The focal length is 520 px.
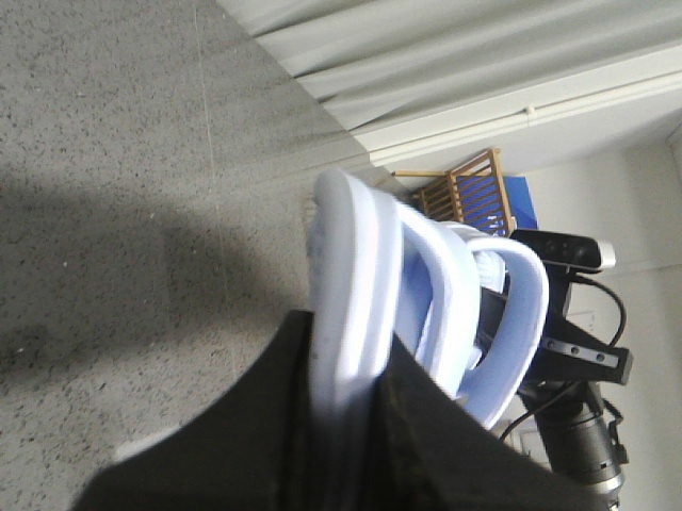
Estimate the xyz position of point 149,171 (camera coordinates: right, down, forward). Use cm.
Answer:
(-15.3, -4.8, 41.8)

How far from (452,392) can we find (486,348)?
185mm

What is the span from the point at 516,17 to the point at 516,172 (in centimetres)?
105.2

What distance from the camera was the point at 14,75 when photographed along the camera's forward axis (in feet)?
1.03

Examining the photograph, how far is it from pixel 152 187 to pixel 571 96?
986mm

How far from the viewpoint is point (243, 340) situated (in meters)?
0.50

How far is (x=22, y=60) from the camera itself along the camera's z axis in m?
0.32

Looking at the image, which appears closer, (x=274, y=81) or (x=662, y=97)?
(x=274, y=81)

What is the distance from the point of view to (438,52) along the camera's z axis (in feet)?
2.63

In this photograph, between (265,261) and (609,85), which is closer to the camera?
(265,261)

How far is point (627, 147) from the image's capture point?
163.7cm

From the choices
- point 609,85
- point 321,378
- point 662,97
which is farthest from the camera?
point 662,97

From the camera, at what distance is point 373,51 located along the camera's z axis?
766mm

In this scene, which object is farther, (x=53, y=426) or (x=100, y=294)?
(x=100, y=294)

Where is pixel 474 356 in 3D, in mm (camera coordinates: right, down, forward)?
(79, 74, 311)

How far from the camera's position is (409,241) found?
153 millimetres

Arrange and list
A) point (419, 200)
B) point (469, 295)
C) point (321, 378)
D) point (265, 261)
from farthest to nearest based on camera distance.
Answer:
1. point (419, 200)
2. point (265, 261)
3. point (469, 295)
4. point (321, 378)

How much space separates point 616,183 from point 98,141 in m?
1.68

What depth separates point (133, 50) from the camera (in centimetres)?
43.5

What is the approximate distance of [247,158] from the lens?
23.72 inches

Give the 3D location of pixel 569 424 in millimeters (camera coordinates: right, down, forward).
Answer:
(197, 166, 455)

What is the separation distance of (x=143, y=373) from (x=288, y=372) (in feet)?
1.02

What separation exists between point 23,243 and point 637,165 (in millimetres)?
1776
